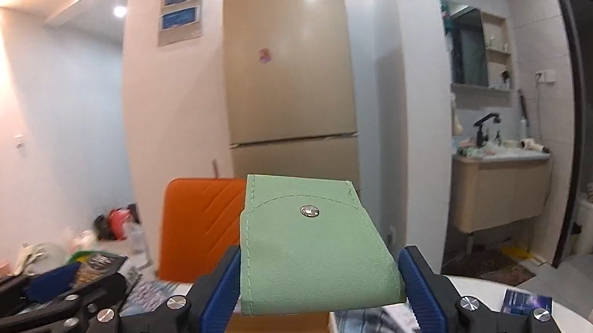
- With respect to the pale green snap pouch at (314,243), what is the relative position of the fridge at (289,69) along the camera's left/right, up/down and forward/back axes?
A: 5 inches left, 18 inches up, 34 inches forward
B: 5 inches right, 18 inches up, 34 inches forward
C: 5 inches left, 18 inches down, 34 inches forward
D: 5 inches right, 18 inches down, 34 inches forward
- A
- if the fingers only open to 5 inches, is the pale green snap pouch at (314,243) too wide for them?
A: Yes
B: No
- B
